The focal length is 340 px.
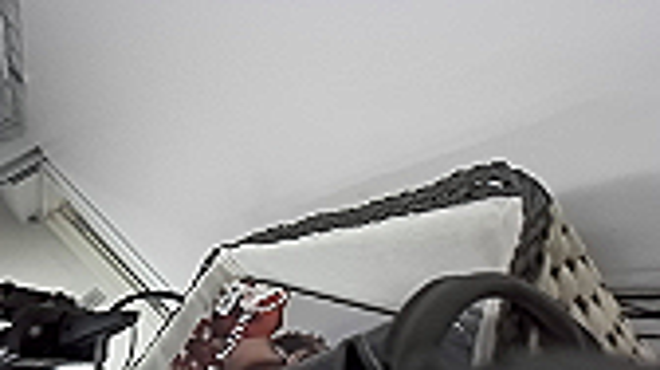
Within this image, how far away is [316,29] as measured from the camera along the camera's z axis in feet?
1.036

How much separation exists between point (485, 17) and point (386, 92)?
3.69 inches

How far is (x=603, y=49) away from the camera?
0.701ft

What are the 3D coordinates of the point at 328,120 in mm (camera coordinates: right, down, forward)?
(8, -70, 353)

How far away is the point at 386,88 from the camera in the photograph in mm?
304

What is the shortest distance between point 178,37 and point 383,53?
27.5 centimetres

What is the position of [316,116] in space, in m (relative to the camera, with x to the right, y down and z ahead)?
(-0.005, -0.075, 0.359)

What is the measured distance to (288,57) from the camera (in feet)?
1.129

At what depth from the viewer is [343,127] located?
34.7 cm

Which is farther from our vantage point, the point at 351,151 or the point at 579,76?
the point at 351,151

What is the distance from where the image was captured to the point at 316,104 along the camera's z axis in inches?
13.84

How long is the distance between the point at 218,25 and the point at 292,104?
123 millimetres

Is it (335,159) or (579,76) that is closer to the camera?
(579,76)

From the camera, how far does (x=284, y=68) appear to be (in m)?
0.353

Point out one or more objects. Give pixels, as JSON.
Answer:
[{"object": "basket", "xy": [394, 257]}]

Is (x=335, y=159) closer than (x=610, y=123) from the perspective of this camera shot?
No

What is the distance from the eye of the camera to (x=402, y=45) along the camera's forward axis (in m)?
0.280

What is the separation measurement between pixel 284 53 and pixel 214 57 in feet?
0.358
